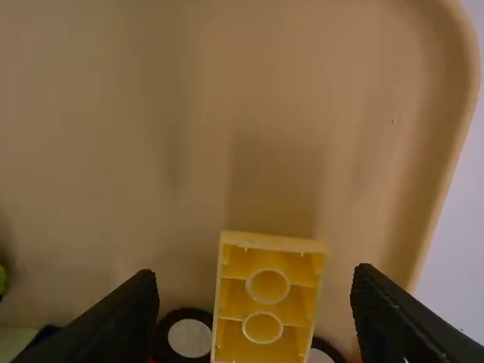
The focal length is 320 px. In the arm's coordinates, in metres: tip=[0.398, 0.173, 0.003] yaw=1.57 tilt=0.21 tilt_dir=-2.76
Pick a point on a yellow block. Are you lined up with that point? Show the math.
Yellow block: at (264, 306)
Where the gripper would land: (255, 278)
Error right in the image ≈ 0.003 m
Error up in the image ≈ -0.011 m
Image right, in the arm's axes = (cos(yaw), sin(yaw)) = (cos(1.57), sin(1.57)) = (0.001, 1.000)
Image up, in the arm's axes = (-sin(yaw), cos(yaw)) = (-1.000, 0.001)
Move = error right × image right + error up × image up = 0.003 × (0.001, 1.000) + (-0.011) × (-1.000, 0.001) = (0.011, 0.003) m
Goal = tip + move = (0.398, 0.173) + (0.011, 0.003) = (0.409, 0.176) m
Length of the move = √(0.011² + 0.003²) = 0.011 m
Lined up (within 0.02 m)? 0.011 < 0.02, so yes
